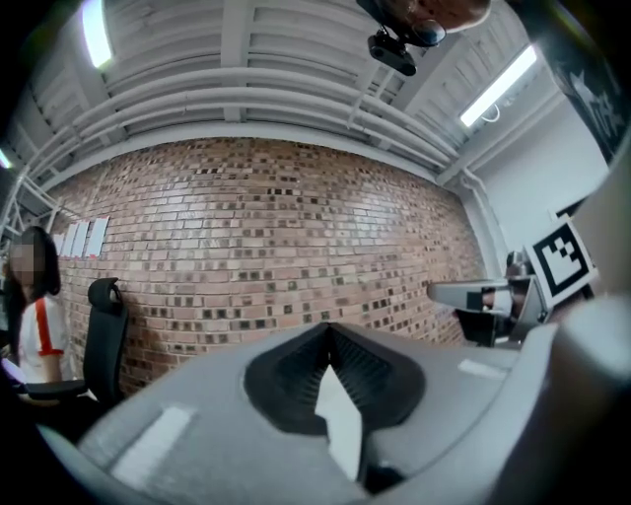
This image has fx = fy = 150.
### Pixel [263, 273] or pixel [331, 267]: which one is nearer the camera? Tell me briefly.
pixel [263, 273]

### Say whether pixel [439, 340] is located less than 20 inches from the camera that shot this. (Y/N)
N

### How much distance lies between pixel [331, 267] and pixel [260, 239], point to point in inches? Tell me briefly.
About 16 inches, straight-line.

